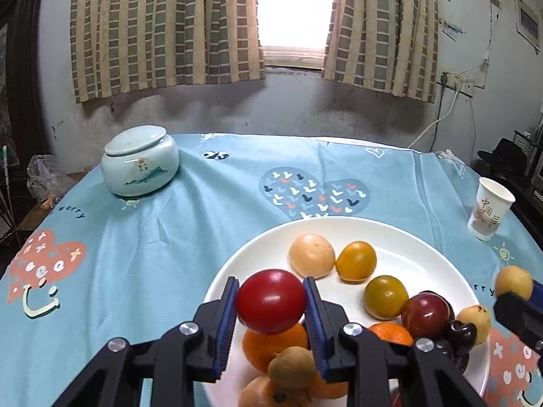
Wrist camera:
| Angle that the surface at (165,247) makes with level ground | 0 deg |
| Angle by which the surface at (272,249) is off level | 40 deg |
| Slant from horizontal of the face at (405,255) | 39 deg |
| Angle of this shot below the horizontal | 37 deg |
